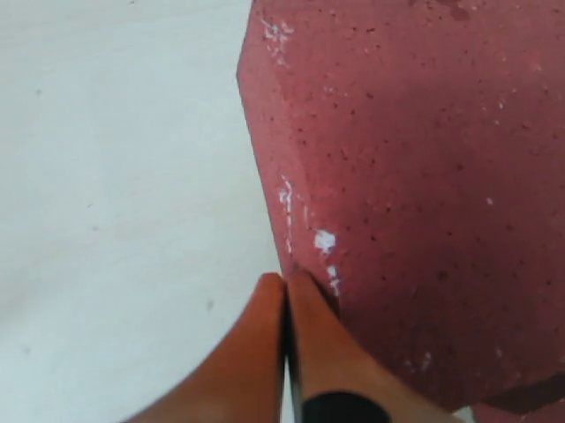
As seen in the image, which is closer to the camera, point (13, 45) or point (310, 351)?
point (310, 351)

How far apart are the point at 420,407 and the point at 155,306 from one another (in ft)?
0.673

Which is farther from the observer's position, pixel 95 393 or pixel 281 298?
pixel 95 393

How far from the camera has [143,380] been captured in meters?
0.232

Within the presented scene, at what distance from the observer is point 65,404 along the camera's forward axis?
0.729 ft

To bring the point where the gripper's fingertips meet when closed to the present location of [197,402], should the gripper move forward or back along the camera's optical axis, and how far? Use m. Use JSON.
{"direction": "back", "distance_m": 0.057}

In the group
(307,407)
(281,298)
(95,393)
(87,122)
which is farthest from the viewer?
(87,122)

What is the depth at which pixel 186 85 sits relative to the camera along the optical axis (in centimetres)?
27.8

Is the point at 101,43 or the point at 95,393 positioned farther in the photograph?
the point at 101,43

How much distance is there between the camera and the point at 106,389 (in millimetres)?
228

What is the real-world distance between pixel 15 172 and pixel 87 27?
0.100 metres

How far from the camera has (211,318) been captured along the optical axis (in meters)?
0.246

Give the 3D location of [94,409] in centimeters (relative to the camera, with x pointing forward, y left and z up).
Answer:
(22.4, 9.5, -11.1)

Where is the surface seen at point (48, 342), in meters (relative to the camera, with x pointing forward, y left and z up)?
(0.227, 0.121, -0.078)

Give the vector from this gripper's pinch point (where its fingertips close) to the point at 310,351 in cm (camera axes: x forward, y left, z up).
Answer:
(-4.1, -0.4, 0.3)

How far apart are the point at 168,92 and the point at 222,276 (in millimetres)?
120

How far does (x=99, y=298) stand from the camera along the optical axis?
9.34 inches

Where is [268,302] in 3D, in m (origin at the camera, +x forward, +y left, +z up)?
(0.097, 0.003, -0.025)

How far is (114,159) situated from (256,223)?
0.301 ft

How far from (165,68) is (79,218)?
0.351 feet

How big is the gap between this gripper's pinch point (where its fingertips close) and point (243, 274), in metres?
0.139

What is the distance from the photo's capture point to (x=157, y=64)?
27.8cm

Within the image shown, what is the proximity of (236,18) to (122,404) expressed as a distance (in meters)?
0.245

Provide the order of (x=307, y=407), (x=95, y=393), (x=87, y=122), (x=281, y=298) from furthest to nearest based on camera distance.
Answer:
(x=87, y=122) > (x=95, y=393) > (x=281, y=298) > (x=307, y=407)

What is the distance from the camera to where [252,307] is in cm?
9.5

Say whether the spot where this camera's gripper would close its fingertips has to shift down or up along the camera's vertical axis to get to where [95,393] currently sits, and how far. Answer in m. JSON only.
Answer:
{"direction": "down", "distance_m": 0.072}

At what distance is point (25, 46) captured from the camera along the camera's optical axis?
26.3 centimetres
